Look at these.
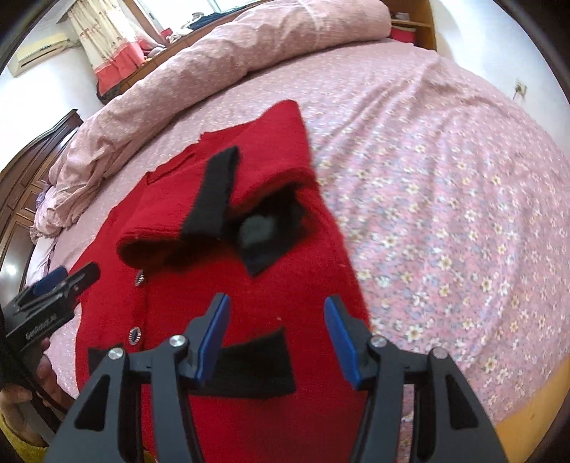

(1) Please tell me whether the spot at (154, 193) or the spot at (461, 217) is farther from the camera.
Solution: spot at (154, 193)
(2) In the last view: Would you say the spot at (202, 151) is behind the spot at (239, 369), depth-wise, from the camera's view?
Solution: yep
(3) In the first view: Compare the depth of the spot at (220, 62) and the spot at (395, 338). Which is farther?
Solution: spot at (220, 62)
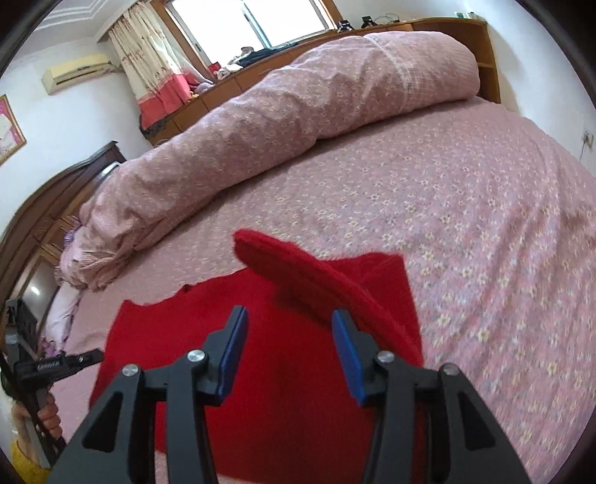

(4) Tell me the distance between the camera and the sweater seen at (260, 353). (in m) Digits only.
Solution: 0.18
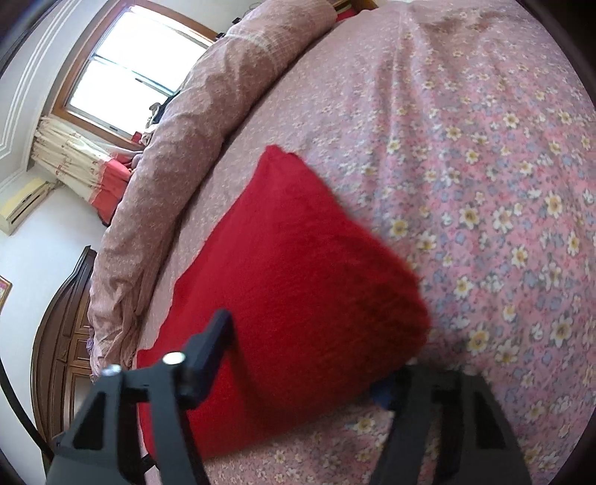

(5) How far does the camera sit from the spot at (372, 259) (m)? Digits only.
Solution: 0.09
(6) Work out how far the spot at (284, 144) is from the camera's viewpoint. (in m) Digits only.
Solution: 0.24
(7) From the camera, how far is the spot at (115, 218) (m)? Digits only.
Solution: 0.42
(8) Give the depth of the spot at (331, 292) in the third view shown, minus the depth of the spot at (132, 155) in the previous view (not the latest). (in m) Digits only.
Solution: -1.63
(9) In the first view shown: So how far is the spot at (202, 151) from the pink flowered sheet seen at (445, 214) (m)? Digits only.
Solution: 0.31
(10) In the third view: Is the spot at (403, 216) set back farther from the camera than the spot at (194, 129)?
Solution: nope
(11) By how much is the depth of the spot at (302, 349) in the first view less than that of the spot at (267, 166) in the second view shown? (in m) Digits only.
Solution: 0.29
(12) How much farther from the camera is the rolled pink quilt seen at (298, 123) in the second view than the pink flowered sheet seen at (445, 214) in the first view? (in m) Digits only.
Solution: 0.22
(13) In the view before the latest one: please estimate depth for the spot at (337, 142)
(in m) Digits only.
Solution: 0.40
